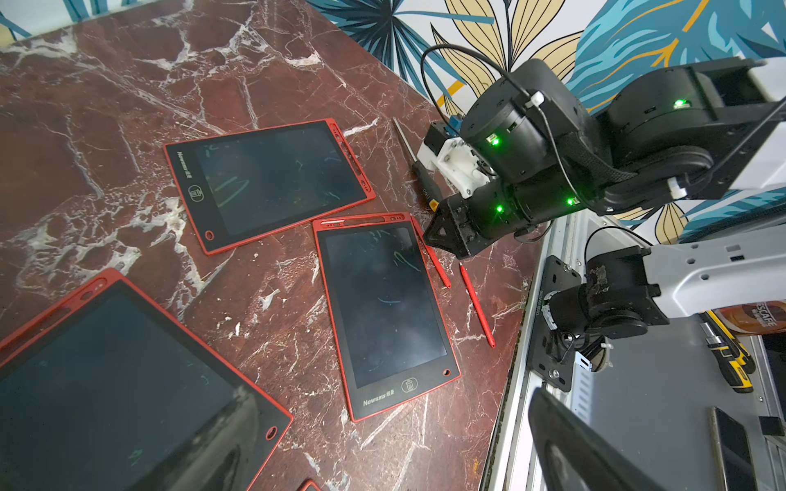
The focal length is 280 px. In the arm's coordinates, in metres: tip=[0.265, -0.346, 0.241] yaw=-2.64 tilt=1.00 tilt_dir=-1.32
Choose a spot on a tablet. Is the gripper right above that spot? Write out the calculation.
Tablet: at (397, 359)
Spot straight below the gripper: (313, 399)
Gap right in the picture ≈ 0.092 m
Gap up in the picture ≈ 0.039 m
Picture right, in the arm's axes = (cos(yaw), sin(yaw)) = (cos(-2.64), sin(-2.64)) = (-0.877, -0.481)
Picture up, in the arm's axes = (-sin(yaw), cos(yaw)) = (0.481, -0.877)
Move = gap right × picture right + gap up × picture up = 0.092 × (-0.877, -0.481) + 0.039 × (0.481, -0.877) = (-0.062, -0.078) m
Goal = tip + move = (0.265, -0.346) + (-0.062, -0.078) = (0.203, -0.424) m
Distance to move = √((-0.062)² + (-0.078)²) = 0.100 m
Lined up (within 0.02 m)? 0.100 ≥ 0.02, so no
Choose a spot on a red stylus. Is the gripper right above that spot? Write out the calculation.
Red stylus: at (465, 275)
Spot straight below the gripper: (313, 399)
Gap right in the picture ≈ 0.200 m
Gap up in the picture ≈ 0.153 m
Picture right, in the arm's axes = (cos(yaw), sin(yaw)) = (cos(-2.64), sin(-2.64)) = (-0.877, -0.481)
Picture up, in the arm's axes = (-sin(yaw), cos(yaw)) = (0.481, -0.877)
Move = gap right × picture right + gap up × picture up = 0.200 × (-0.877, -0.481) + 0.153 × (0.481, -0.877) = (-0.102, -0.230) m
Goal = tip + move = (0.265, -0.346) + (-0.102, -0.230) = (0.163, -0.576) m
Distance to move = √((-0.102)² + (-0.230)²) = 0.252 m
Lined up (within 0.02 m)? 0.252 ≥ 0.02, so no
